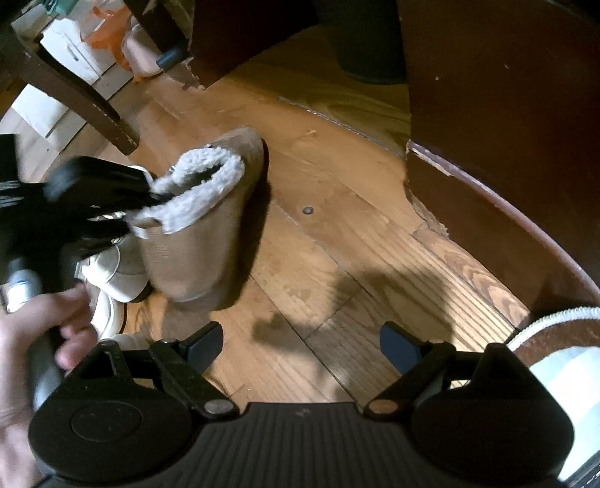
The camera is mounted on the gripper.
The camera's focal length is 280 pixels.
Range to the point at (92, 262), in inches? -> About 9.3 in from the camera.
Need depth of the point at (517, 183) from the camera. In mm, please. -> The camera is 113 mm from the point at (517, 183).
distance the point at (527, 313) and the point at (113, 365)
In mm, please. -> Just about 258 mm.
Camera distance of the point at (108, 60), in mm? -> Somewhere near 780 mm.
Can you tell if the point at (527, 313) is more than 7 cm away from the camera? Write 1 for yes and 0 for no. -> 1
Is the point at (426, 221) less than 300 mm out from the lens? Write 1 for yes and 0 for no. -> 1
